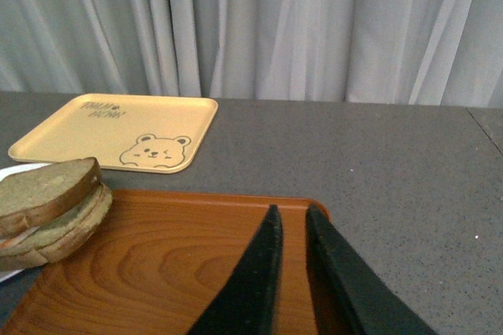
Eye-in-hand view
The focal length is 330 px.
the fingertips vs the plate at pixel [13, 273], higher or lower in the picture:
higher
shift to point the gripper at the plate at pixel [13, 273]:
27.0 centimeters left, then 22.0 centimeters down
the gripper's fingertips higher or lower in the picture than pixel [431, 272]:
higher
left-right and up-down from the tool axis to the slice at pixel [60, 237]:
20.5 centimeters left, then 16.8 centimeters down
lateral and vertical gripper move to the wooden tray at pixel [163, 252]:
12.5 centimeters left, then 22.7 centimeters down
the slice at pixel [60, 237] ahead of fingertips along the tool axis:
14.8 centimeters
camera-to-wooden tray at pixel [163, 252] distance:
37.2 centimeters
